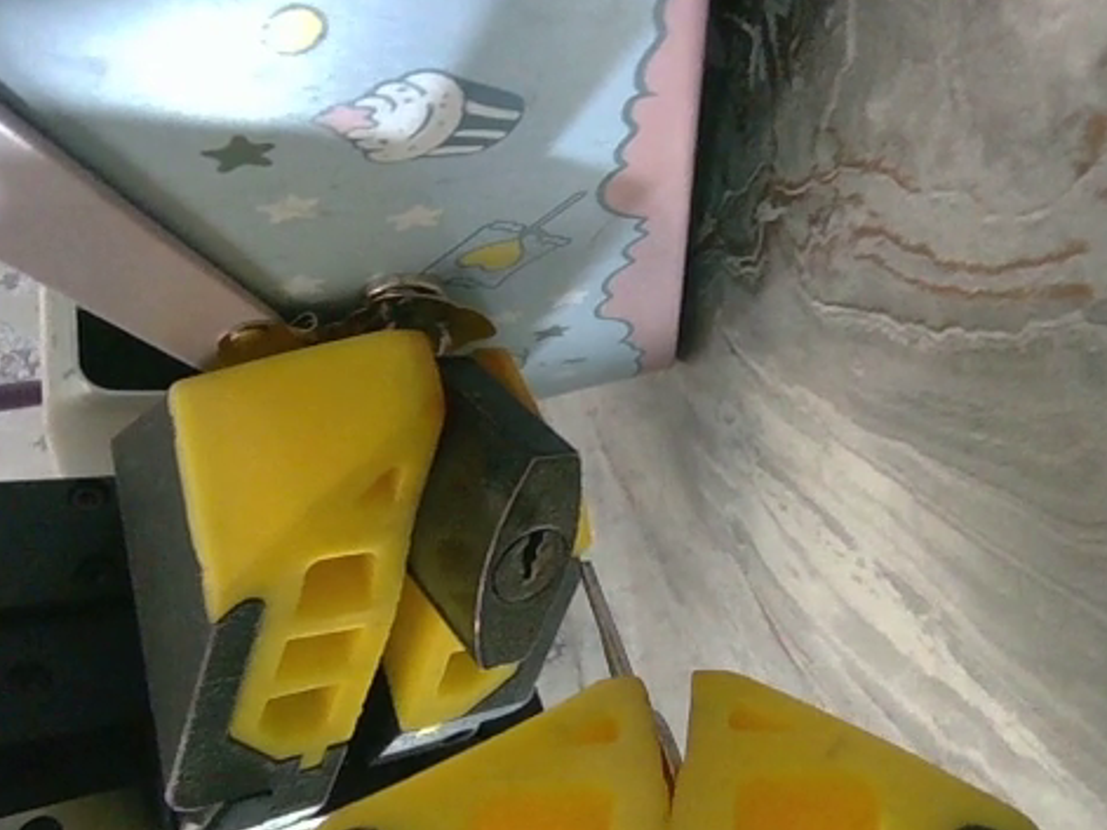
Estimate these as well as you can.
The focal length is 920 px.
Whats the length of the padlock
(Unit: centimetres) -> 3.8
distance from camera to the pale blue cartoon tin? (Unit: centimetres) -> 8.9
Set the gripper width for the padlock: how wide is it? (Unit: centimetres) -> 2.1
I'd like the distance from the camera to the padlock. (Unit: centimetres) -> 11.8
